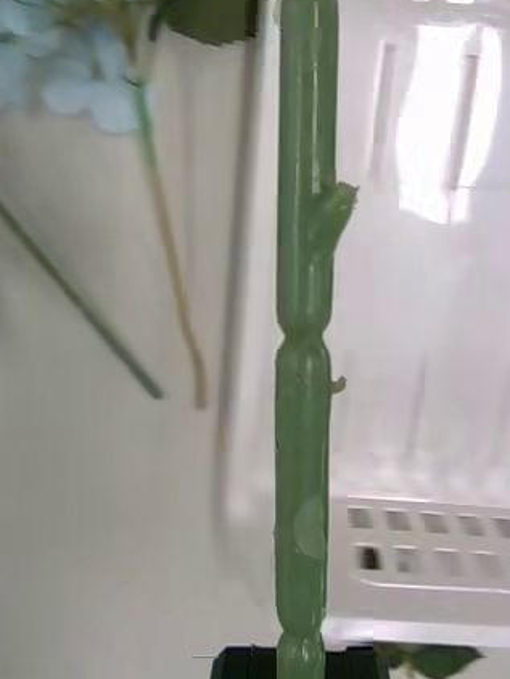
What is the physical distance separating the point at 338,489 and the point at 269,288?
0.148 metres

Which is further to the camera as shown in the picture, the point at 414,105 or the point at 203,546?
the point at 203,546

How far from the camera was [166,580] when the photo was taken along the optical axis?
18.11 inches

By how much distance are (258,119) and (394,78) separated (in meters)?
0.082

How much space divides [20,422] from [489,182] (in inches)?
13.25

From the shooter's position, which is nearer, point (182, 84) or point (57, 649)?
point (182, 84)

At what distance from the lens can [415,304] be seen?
0.396m

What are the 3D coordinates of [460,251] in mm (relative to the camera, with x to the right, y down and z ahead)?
(127, -54, 386)

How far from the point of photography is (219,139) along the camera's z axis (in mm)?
377

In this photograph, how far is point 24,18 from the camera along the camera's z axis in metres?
0.360

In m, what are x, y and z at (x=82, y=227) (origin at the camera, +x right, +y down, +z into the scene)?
(-0.104, -0.068, 0.391)

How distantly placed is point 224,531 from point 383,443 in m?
0.130

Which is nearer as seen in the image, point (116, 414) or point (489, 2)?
point (489, 2)

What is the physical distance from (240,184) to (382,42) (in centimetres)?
11.3

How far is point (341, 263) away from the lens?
1.276 ft

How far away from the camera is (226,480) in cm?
43.8

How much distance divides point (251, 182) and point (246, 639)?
0.335m

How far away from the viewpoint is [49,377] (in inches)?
16.44

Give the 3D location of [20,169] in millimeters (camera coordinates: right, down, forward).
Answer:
(-139, -101, 382)

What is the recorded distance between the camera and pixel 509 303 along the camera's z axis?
0.394 metres

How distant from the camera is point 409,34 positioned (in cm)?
35.3
